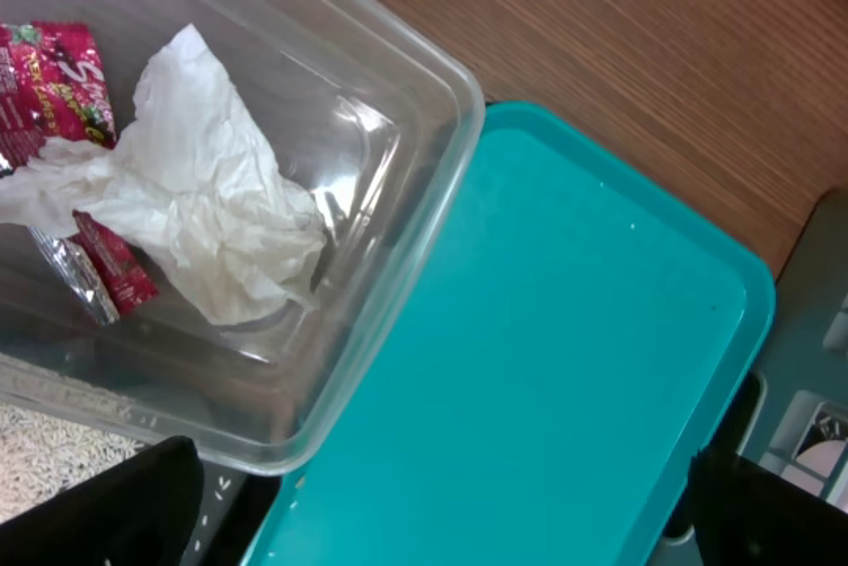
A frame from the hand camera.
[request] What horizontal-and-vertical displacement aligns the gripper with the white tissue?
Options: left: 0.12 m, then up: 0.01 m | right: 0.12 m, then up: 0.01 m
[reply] left: 0.12 m, then up: 0.01 m
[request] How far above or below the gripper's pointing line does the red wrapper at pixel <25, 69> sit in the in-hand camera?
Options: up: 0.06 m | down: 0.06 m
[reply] up: 0.06 m
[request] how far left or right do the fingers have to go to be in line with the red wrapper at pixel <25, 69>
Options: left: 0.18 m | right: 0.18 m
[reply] left: 0.18 m
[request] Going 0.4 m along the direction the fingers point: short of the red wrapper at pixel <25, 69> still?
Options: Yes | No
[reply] No
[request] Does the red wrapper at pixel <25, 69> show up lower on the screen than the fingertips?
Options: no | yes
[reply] no
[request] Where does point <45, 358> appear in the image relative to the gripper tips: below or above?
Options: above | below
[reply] above
